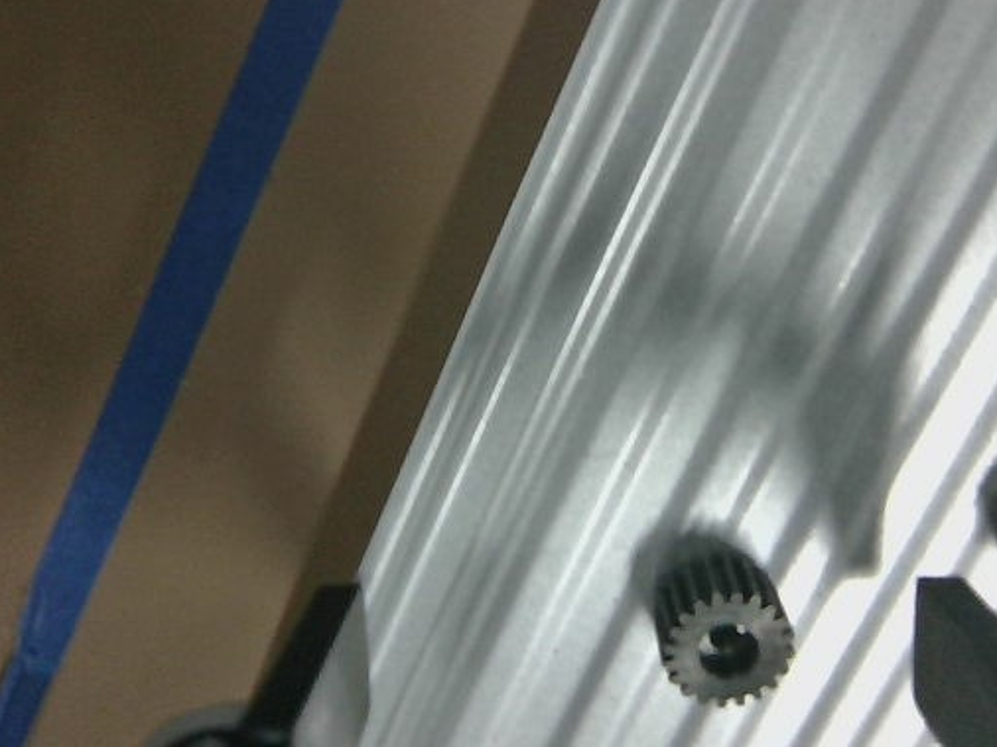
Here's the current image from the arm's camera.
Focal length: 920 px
Estimate how far the small black toothed bearing gear located at (724, 627) sits to the left or right of the gripper tips.
Compared with the fingertips, the small black toothed bearing gear located at (724, 627) sits off to the side by 0.6 inches to the right.
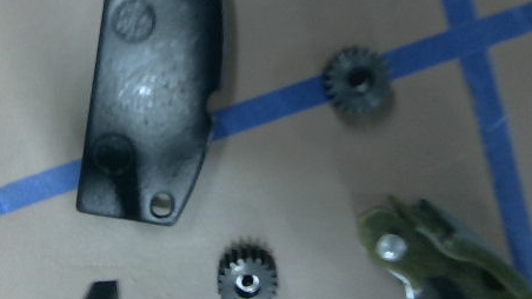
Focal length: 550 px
Estimate how far the small black toothed bearing gear located at (357, 74) sits to the left or right of the gripper tips.
Compared with the fingertips, the small black toothed bearing gear located at (357, 74) sits off to the side by 1.2 inches to the right.
